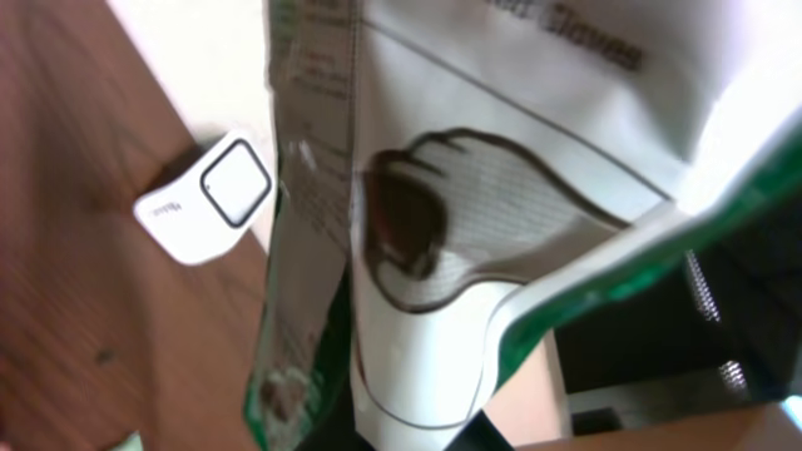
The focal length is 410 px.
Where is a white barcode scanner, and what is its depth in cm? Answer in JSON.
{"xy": [196, 213], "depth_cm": 38.3}
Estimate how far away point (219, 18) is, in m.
0.429
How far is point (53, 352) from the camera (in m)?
0.287
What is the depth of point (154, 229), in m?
0.387
